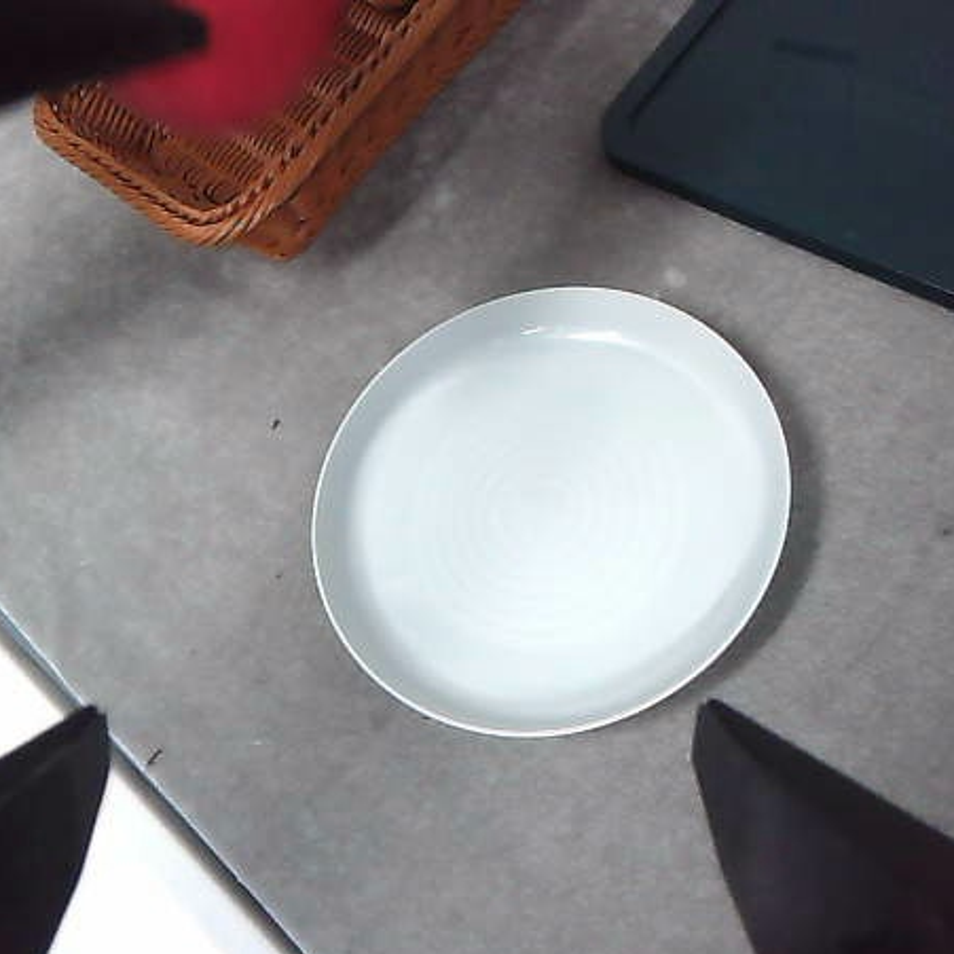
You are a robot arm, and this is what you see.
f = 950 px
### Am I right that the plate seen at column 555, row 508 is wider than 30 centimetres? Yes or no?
No

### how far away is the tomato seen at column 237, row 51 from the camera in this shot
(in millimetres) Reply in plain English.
Along the camera's viewing axis, the tomato seen at column 237, row 51 is 264 millimetres out.

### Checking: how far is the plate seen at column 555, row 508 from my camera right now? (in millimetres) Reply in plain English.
Seen from the camera, the plate seen at column 555, row 508 lies at a depth of 376 millimetres.

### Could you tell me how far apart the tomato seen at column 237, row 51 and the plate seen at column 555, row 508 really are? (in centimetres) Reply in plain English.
From the tomato seen at column 237, row 51 to the plate seen at column 555, row 508 it is 19.9 centimetres.

